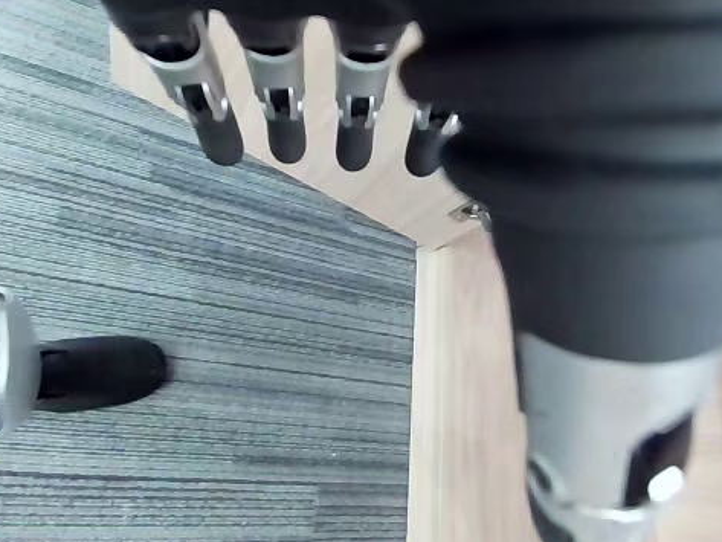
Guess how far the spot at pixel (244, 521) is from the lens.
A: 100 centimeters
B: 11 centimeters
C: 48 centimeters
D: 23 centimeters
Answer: C
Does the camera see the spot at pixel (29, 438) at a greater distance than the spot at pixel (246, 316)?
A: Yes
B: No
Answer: B
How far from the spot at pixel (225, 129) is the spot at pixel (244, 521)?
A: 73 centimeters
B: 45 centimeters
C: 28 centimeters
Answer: B
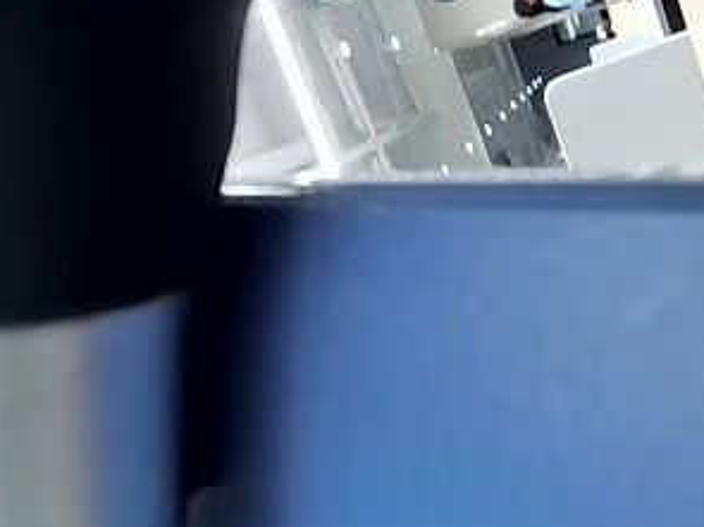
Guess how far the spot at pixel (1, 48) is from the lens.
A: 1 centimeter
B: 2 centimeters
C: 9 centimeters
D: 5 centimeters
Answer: D
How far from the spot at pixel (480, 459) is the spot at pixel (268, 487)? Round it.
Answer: 2 centimeters.
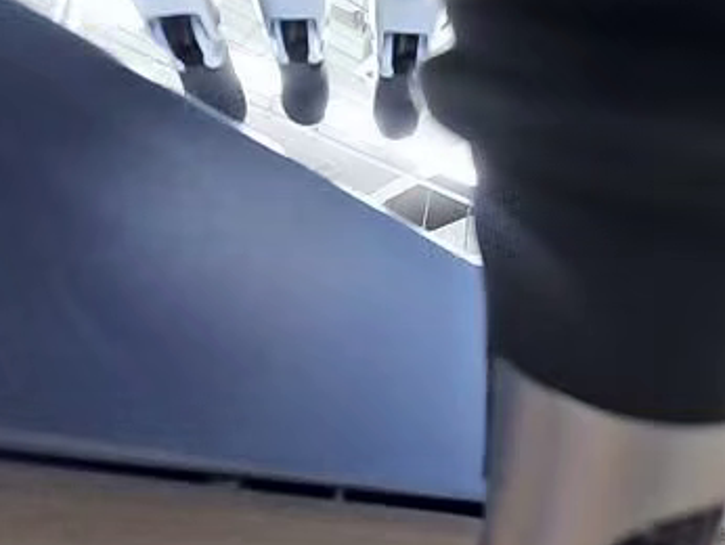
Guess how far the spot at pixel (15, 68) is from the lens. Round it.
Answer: 5 centimeters.
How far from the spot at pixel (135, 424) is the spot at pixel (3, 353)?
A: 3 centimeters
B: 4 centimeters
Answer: A
